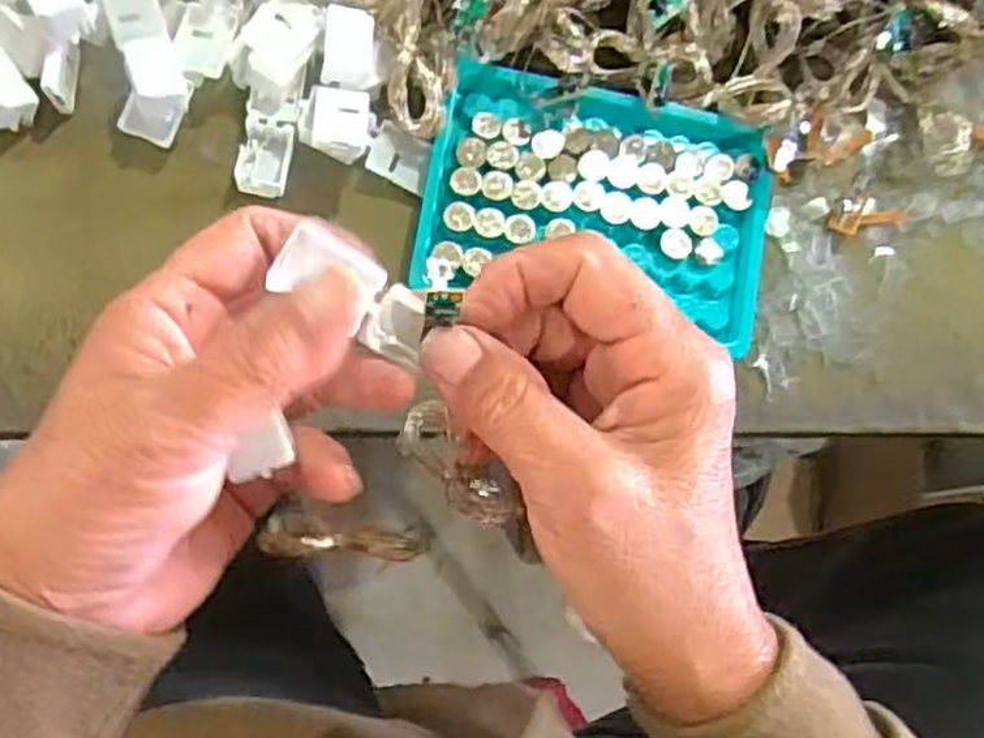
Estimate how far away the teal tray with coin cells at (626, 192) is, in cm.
33.0
